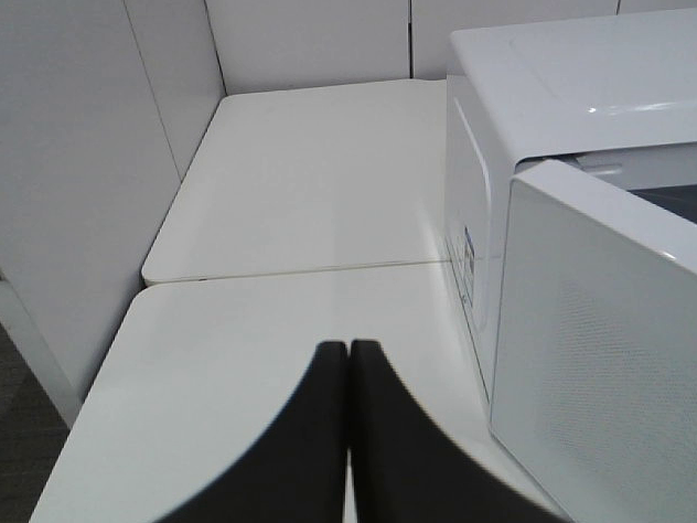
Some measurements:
Q1. How far off is point 318,17 from point 61,137, in centimetres?
A1. 62.6 cm.

Q2. How far off is point 502,20 from point 542,405, in centimetres?
A2. 82.6 cm.

Q3. How far off is point 137,159 from point 45,81, in centimetres?
A3. 19.0 cm.

Q4. So how far away from us is point 61,137 in this picture, in centimetres?
A4. 51.7 cm.

Q5. Along the viewing direction, how far away is point 45,81, in centimetres?
A5. 49.4 cm.

Q6. In this picture, how far from the camera is point 318,17, in centimetres?
A6. 99.9 cm.

Q7. What distance is point 542,405 from the camera at, in centimetres?
A7. 36.9 cm.

